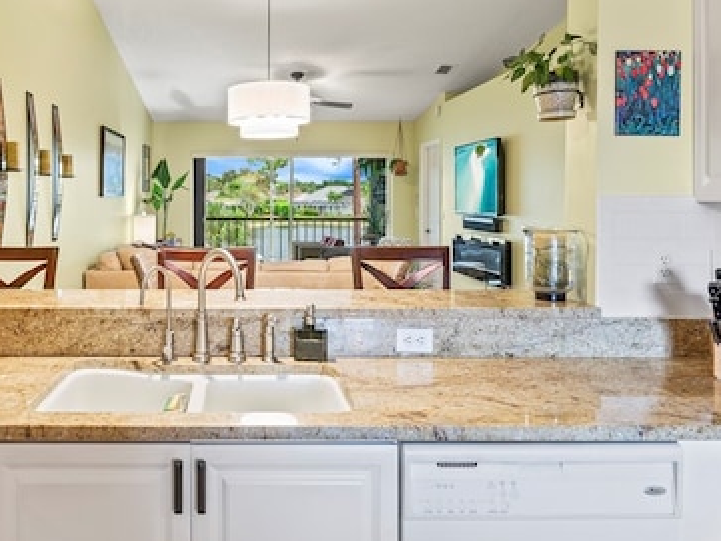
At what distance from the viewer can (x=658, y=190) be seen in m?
1.98

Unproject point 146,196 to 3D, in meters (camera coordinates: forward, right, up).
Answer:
(8.17, -2.74, 0.96)

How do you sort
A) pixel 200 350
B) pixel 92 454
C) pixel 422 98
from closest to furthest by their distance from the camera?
1. pixel 92 454
2. pixel 200 350
3. pixel 422 98

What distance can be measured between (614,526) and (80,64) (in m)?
5.26

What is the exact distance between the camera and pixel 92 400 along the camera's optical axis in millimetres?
1838

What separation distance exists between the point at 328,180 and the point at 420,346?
25.8ft

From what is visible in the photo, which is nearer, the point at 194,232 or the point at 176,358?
the point at 176,358

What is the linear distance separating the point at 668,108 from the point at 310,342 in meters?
1.29

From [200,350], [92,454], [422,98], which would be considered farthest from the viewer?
[422,98]

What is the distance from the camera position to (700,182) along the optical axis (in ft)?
6.33

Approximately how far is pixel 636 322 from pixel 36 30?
411 cm

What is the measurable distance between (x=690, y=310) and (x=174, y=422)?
1.55 metres

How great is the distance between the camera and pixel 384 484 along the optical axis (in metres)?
1.40

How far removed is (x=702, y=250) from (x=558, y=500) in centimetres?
102

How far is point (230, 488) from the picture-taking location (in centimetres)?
139

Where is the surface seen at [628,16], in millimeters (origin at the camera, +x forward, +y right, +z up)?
(1927, 812, 772)

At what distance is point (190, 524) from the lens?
1.39 metres

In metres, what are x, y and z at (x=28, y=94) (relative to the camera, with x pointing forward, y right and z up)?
(4.08, -2.15, 1.14)

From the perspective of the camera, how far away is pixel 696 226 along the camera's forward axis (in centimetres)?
199

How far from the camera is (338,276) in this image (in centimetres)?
430

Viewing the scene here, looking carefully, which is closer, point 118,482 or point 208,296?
point 118,482

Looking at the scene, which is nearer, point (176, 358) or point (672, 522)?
point (672, 522)

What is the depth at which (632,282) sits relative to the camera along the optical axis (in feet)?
6.59
